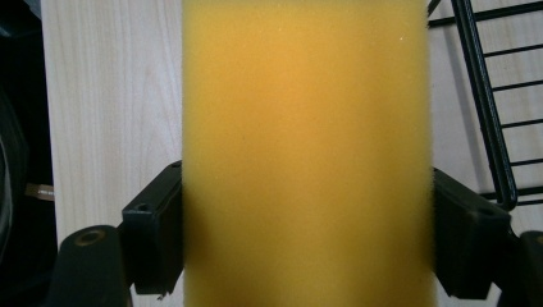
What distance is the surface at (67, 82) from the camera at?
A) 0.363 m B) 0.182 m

B

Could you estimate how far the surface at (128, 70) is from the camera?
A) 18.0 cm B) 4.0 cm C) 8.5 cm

A

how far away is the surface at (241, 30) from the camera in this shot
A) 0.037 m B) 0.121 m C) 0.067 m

C

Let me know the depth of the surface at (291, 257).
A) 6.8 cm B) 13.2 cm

A

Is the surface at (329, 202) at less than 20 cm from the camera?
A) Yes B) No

A

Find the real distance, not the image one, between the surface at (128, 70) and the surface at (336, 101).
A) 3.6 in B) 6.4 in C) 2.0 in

B

